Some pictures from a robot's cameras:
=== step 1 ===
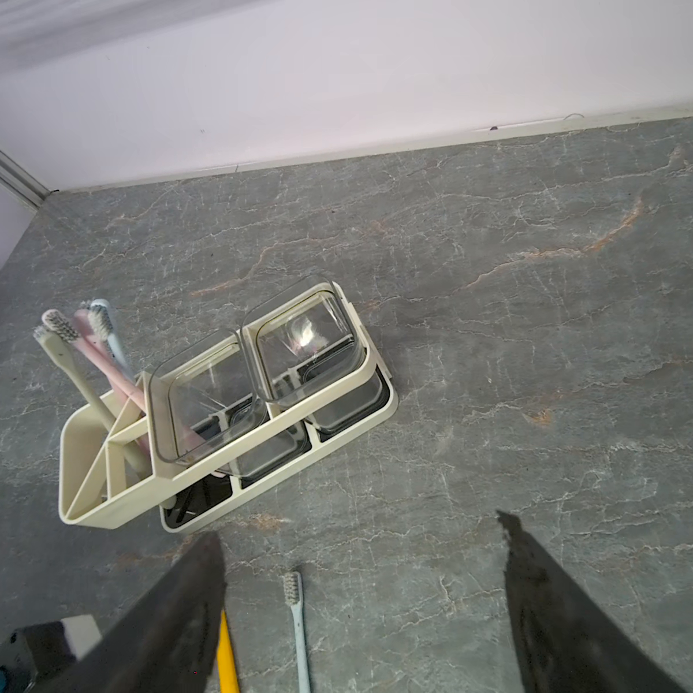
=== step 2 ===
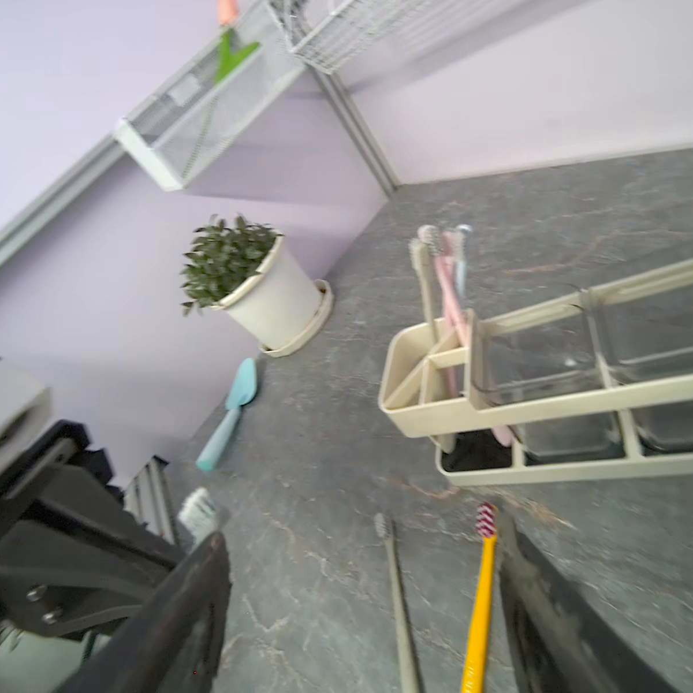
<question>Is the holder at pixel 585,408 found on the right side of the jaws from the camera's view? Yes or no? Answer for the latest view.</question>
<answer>yes</answer>
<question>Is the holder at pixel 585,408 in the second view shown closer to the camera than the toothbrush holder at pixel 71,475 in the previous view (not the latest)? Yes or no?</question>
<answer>yes</answer>
